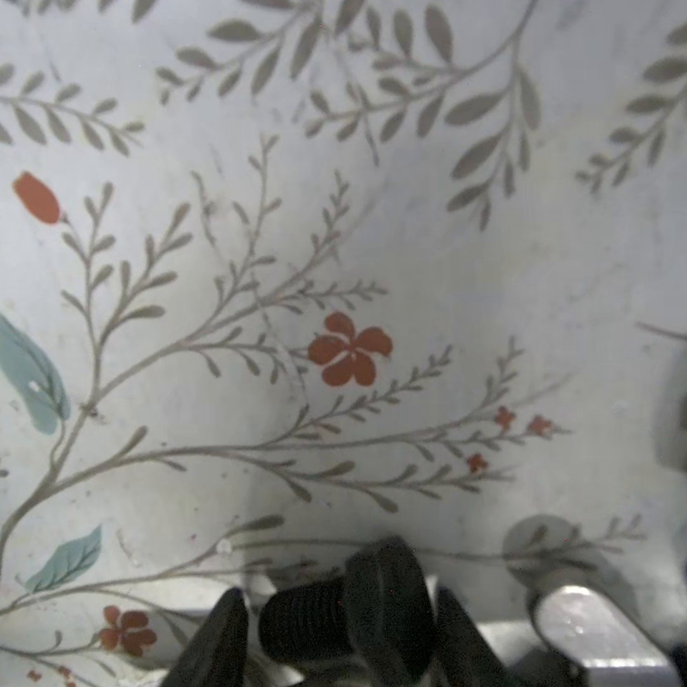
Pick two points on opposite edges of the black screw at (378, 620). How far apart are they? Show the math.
Actual size: about 3.0 cm
Endpoints: (299, 662), (428, 595)
Apparent size = sqrt((428 - 299)^2 + (662 - 595)^2) = 145 px
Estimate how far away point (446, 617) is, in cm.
8.3
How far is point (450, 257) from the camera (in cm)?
7.5
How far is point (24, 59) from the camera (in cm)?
7.3
